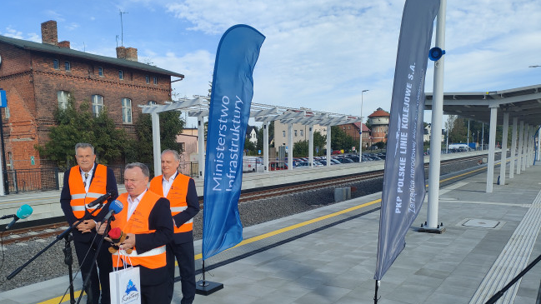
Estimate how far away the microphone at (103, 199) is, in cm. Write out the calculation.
Edge pixels: (87, 207), (115, 193)
True size across the line of sight ≈ 24.7 cm
Apparent size = sqrt((115 - 87)^2 + (207 - 193)^2) = 31 px
Focal length ≈ 420 px
Distance = focal length * true size / apparent size = 420 * 24.7 / 31 = 334.6 cm
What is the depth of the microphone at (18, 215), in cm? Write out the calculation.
Edge pixels: (5, 228), (32, 208)
True size across the line of sight ≈ 26.3 cm
Apparent size = sqrt((32 - 5)^2 + (228 - 208)^2) = 34 px
Distance = focal length * true size / apparent size = 420 * 26.3 / 34 = 324.9 cm
